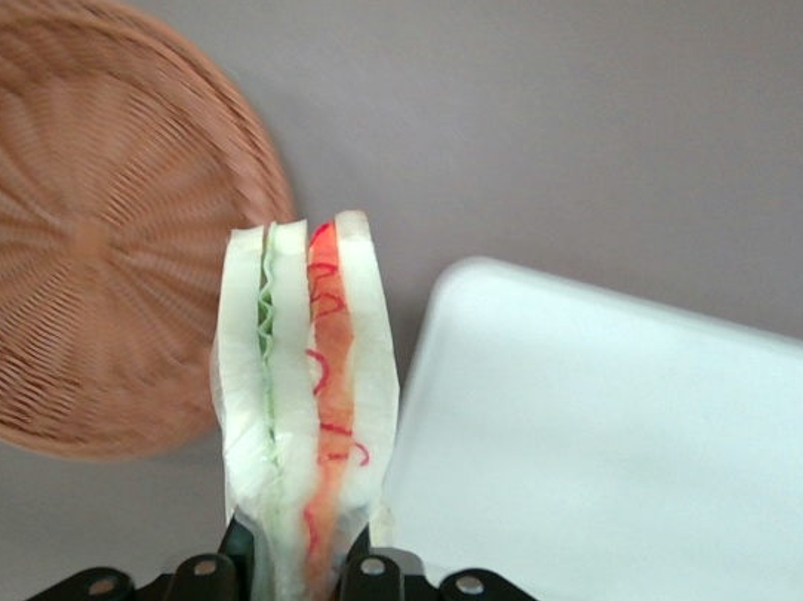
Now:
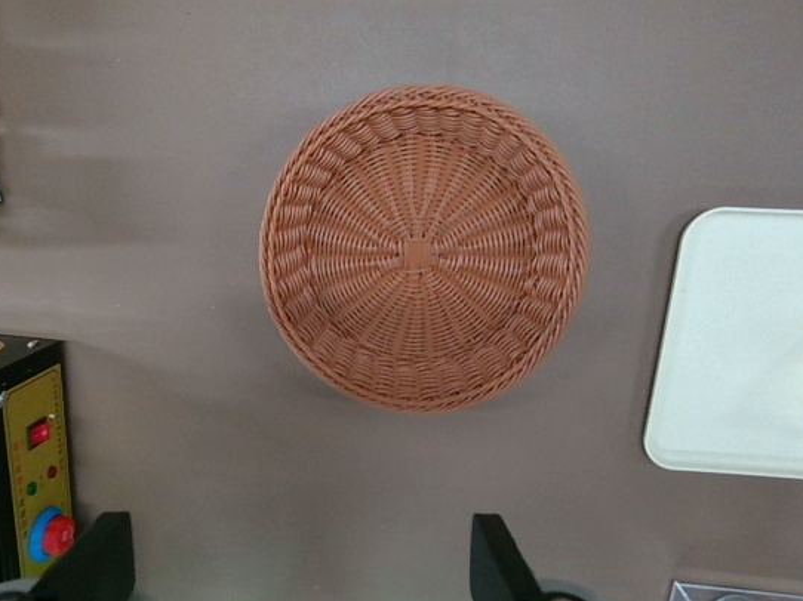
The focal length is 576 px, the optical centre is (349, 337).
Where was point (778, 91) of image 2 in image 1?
[572, 132]
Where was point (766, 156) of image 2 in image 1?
[550, 210]
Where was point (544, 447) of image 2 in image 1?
hidden
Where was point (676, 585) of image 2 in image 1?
out of view
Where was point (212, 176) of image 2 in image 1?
out of view
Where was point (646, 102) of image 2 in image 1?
[417, 107]
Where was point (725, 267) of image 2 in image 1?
[487, 338]
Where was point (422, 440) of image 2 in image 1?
[86, 491]
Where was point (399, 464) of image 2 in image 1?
[52, 517]
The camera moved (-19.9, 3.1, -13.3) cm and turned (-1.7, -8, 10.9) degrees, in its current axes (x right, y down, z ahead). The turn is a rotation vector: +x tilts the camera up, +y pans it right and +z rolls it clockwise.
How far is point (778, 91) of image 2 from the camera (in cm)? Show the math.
Same point in image 1: (572, 132)
Lens distortion: small
Without the rotation = (572, 132) rotated by (1.7, 8, -10.9) degrees = (624, 49)
Disparity in x = 624 - 778 = -154 px
Pixels from centre = 624 - 349 = 275 px
Depth = (focal length * move right - pixels from centre * move ahead) / disparity = (576 * (-19.9) - 275 * (-13.3)) / (-154) = (-11462.4 - (-3657.5)) / (-154) = -7804.9 / (-154) = 50.7 cm
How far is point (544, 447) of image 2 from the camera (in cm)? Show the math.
Same point in image 1: hidden, so can't triangulate
Depth: about 60.9 cm
